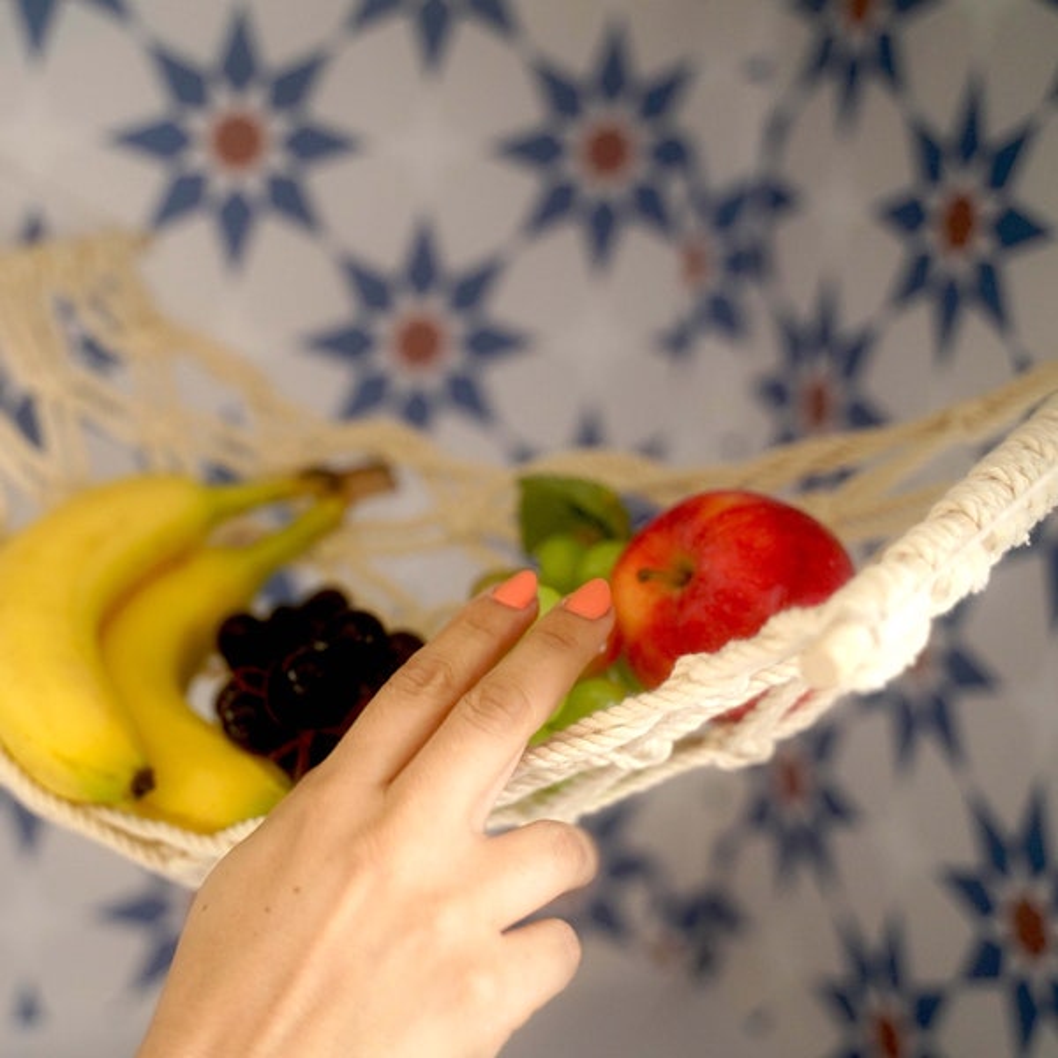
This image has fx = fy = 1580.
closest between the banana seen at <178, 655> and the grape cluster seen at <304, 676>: the grape cluster
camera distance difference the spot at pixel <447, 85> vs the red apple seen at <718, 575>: 0.28 m
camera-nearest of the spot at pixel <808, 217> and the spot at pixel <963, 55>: the spot at pixel <963, 55>
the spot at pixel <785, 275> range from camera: 0.80 m
